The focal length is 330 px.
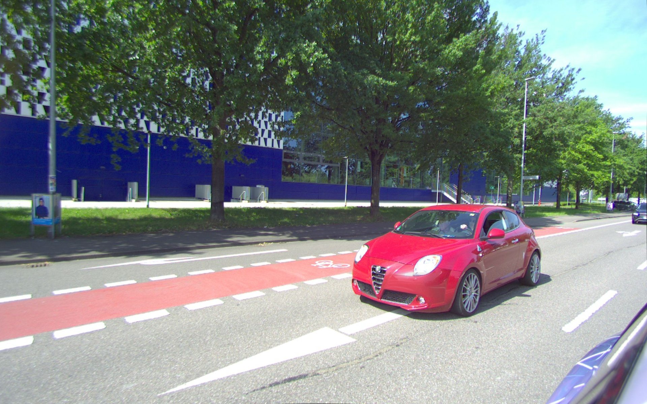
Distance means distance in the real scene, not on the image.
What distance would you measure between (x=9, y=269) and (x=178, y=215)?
9817 millimetres

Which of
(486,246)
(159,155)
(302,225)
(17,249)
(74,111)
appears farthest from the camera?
(159,155)

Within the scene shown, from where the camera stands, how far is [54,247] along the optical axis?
8553 mm

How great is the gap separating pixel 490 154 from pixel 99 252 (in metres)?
30.4

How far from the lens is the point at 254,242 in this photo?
10.9 metres

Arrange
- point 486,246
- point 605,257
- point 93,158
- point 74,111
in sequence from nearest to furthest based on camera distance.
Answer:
point 486,246 → point 605,257 → point 74,111 → point 93,158

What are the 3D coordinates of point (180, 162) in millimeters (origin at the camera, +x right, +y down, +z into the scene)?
(-10941, -2693, 26411)

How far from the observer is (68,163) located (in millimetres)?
21935

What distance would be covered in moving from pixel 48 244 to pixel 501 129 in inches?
1045

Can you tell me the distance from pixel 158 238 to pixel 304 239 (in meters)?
4.82

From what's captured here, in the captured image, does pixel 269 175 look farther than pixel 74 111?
Yes

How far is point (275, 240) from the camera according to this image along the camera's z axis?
11389 mm

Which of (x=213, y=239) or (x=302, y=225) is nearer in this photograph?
(x=213, y=239)

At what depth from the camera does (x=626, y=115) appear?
46.4m

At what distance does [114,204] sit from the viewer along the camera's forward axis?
19.5m

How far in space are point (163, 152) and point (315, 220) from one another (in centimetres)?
1493

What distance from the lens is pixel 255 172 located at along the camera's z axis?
30.6 m

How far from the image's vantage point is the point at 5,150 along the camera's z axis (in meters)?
20.0

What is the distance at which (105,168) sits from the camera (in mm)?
23216

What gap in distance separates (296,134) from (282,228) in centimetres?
926

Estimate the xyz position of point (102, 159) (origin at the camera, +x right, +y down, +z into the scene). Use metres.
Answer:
(-14.96, -2.58, 23.10)

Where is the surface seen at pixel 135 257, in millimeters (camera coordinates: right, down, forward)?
(-4572, 1411, 8329)
